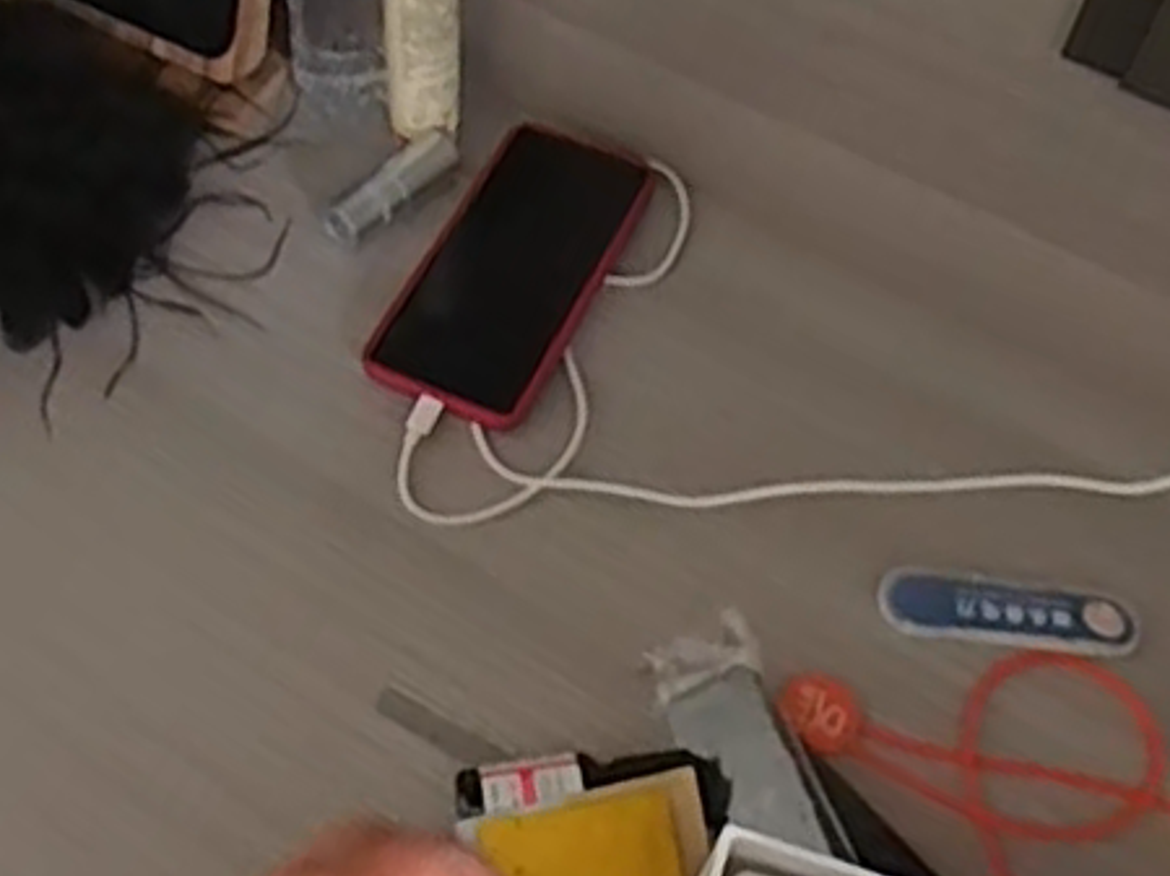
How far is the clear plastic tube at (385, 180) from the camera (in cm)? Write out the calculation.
Edges: (332, 235), (453, 135)
Actual size ≈ 7.4 cm
Size in the image = √((453 - 332)² + (235 - 135)²) = 157 px
Focal length ≈ 1490 px
Depth = focal length · actual size / size in the image = 1490 · 7.4 / 157 = 70.2 cm
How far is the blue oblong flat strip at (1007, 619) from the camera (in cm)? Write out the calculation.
Edges: (877, 599), (1139, 629)
Actual size ≈ 10.5 cm
Size in the image = √((1139 - 877)² + (629 - 599)²) = 264 px
Depth = focal length · actual size / size in the image = 1490 · 10.5 / 264 = 59.3 cm
